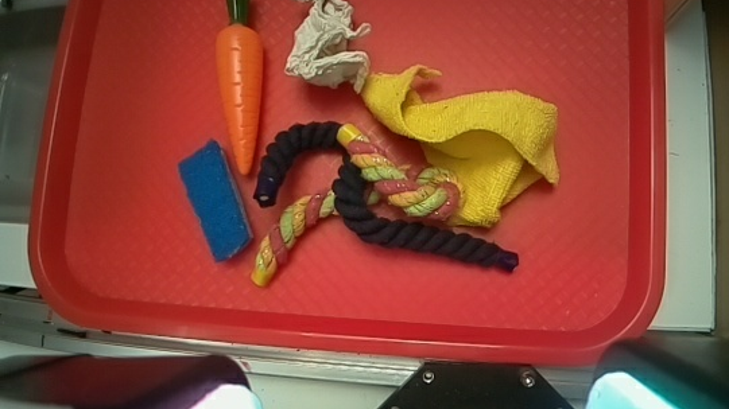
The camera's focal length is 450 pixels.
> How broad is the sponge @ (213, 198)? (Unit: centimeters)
That'd be about 3.2 cm.
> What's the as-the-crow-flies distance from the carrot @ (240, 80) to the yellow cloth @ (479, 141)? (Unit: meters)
My estimate is 0.160 m.
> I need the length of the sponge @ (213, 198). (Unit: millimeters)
It's 74 mm long.
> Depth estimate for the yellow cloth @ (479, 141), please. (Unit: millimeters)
About 263 mm from the camera.
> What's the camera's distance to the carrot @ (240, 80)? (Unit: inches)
The depth is 11.3 in.
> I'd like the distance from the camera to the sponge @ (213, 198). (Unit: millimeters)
It's 288 mm away.
